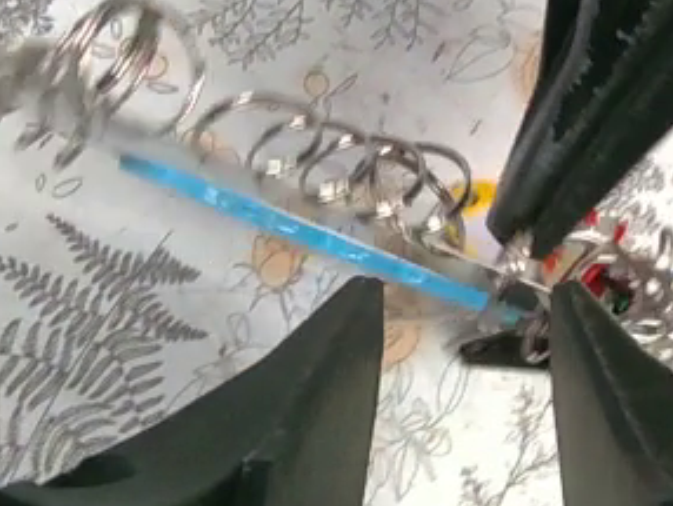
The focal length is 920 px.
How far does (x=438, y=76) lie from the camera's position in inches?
11.90

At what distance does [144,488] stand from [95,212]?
237mm

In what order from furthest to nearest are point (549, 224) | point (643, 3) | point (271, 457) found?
point (549, 224) > point (643, 3) > point (271, 457)

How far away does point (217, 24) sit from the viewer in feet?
0.991

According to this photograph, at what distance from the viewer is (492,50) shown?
0.303 m

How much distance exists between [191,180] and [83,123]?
3.8cm

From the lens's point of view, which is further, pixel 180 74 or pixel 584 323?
pixel 180 74

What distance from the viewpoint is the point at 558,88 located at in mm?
131

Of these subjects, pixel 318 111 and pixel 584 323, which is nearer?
pixel 584 323

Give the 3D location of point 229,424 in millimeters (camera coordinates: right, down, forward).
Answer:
(-10, 16, 92)

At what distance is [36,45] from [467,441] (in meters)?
0.185

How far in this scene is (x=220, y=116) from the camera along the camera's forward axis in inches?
11.81

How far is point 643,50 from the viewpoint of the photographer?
119 mm

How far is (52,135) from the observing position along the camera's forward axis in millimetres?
300

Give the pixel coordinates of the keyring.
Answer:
(292,222)

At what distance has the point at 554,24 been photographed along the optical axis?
15.5 cm

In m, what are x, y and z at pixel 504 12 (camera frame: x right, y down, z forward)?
(0.057, -0.082, 0.303)

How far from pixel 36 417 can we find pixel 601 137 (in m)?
0.220
